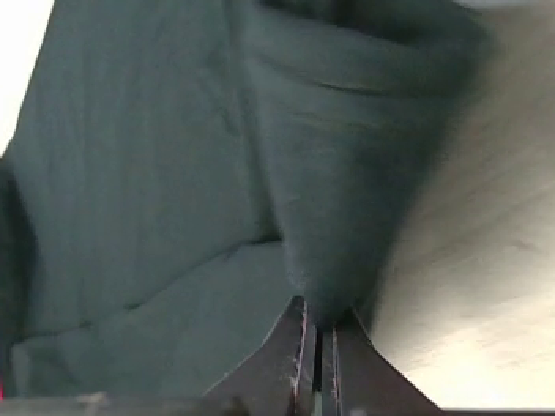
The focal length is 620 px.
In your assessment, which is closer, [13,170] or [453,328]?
[453,328]

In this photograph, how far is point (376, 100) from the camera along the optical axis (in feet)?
0.636

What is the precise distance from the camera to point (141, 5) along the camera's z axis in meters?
0.431

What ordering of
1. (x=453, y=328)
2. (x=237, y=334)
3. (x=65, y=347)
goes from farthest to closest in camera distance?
(x=65, y=347), (x=237, y=334), (x=453, y=328)

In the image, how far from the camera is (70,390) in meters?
0.618

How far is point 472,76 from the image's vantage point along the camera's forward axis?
0.708ft

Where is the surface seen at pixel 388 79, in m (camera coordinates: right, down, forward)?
(0.035, -0.040, 0.194)

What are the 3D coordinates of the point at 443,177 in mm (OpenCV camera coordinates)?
(67, -12, 244)

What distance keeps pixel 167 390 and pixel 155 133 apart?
0.631 ft

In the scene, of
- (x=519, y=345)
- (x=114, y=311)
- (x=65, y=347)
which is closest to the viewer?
(x=519, y=345)

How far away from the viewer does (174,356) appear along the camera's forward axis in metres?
0.461

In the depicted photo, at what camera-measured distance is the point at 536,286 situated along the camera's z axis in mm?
216

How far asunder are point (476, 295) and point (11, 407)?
224 mm

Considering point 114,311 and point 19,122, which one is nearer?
point 114,311

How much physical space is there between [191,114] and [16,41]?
1.122ft

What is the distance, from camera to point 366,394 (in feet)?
0.275

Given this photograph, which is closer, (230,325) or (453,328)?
(453,328)

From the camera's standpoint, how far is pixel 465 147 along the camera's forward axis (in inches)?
9.20

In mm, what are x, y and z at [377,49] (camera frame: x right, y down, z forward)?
(32, -49, 194)

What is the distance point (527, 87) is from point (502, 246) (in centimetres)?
5.9

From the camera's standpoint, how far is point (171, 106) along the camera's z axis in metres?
0.419

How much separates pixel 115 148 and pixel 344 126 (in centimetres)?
33.8

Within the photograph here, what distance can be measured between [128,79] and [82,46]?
8.1cm
